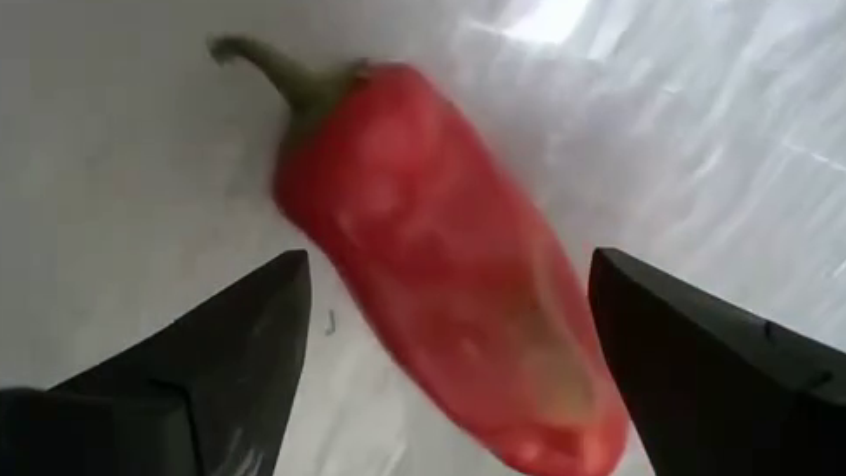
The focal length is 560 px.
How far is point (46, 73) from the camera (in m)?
0.13
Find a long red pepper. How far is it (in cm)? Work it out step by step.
Pixel: (433, 270)
Edge pixels: (354, 300), (513, 178)
Apparent size = sqrt((513 - 354)^2 + (300 - 178)^2) = 200 px
True size: about 4.3 cm
Depth = focal length * true size / apparent size = 560 * 4.3 / 200 = 12.0 cm
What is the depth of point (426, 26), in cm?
12.8
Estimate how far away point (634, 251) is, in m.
0.15
